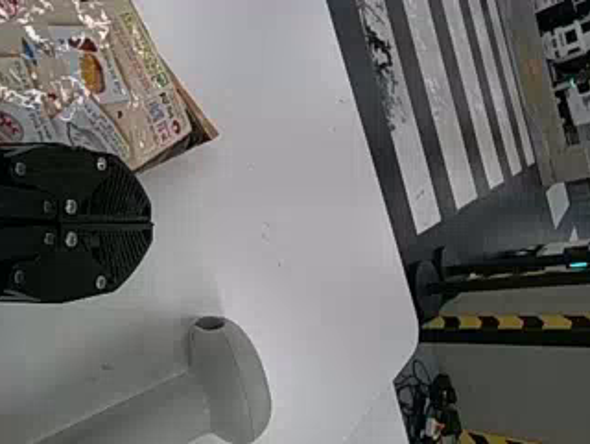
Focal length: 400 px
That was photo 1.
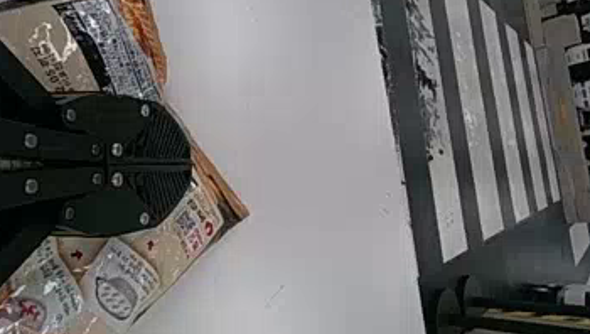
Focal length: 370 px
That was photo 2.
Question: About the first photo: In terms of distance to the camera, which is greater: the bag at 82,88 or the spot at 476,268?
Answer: It's the spot at 476,268.

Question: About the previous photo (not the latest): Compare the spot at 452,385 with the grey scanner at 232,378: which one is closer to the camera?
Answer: It looks like the grey scanner at 232,378 is nearer.

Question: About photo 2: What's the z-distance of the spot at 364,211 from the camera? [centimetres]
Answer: Maybe 38 centimeters.

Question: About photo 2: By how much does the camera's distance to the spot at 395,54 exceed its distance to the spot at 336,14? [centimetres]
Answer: Approximately 172 centimeters.

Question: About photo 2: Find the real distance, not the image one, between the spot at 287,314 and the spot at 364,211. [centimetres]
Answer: Just about 14 centimeters.

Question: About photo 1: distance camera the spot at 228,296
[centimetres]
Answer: Somewhere near 30 centimeters.

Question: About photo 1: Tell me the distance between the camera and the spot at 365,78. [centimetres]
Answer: Looks like 219 centimeters.

